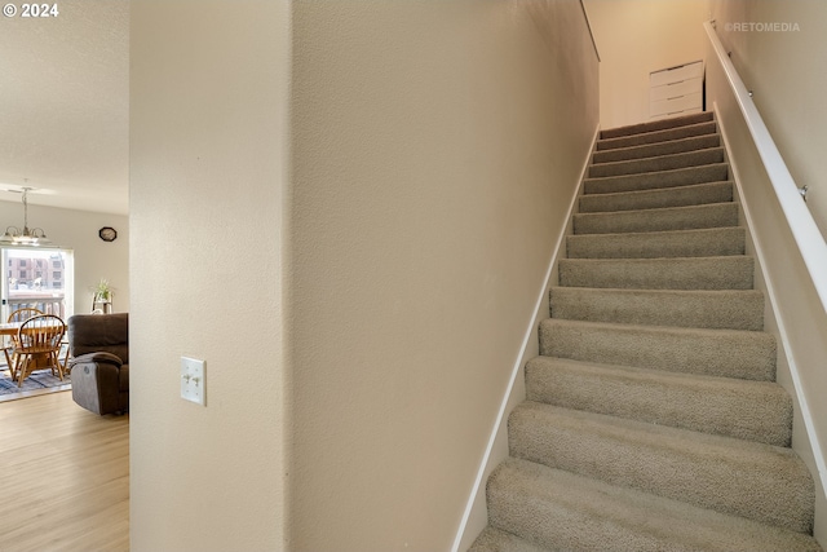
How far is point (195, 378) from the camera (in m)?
0.925
